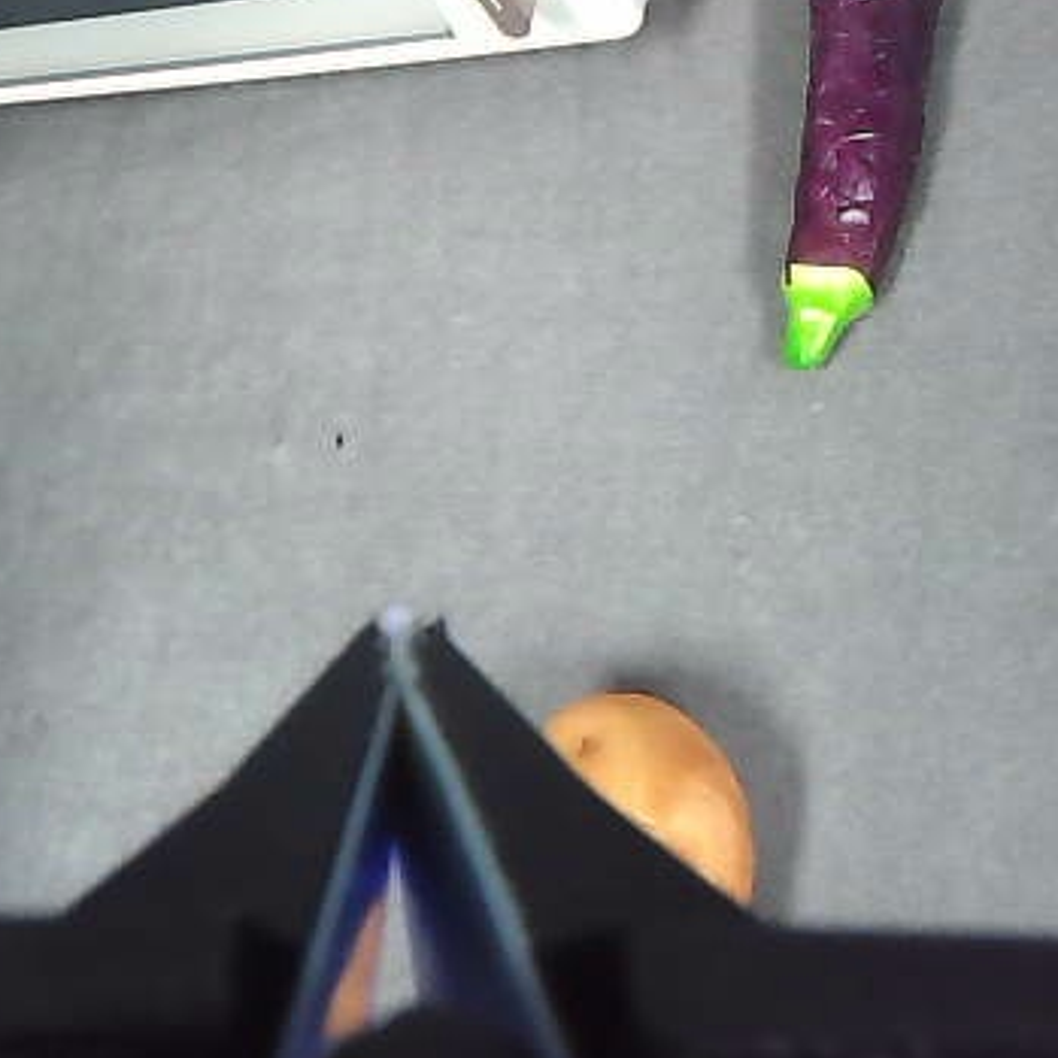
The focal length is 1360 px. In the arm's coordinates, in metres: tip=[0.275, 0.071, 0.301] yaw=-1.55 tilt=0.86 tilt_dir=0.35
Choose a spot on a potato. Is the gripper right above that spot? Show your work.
Potato: at (662, 786)
Spot straight below the gripper: (763, 893)
Gap right in the image: about -0.018 m
Gap up in the image: about 0.022 m
Image right, in the arm's axes = (cos(yaw), sin(yaw)) = (cos(-1.55), sin(-1.55)) = (0.021, -1.000)
Image up, in the arm's axes = (-sin(yaw), cos(yaw)) = (1.000, 0.021)
Move = gap right * image right + gap up * image up = -0.018 * (0.021, -1.000) + 0.022 * (1.000, 0.021) = (0.022, 0.018) m
Target = tip + move = (0.275, 0.071) + (0.022, 0.018) = (0.297, 0.089) m
Distance to move = sqrt(0.022^2 + 0.018^2) = 0.028 m
Lined up (within 0.02 m)? 0.028 >= 0.02, so no
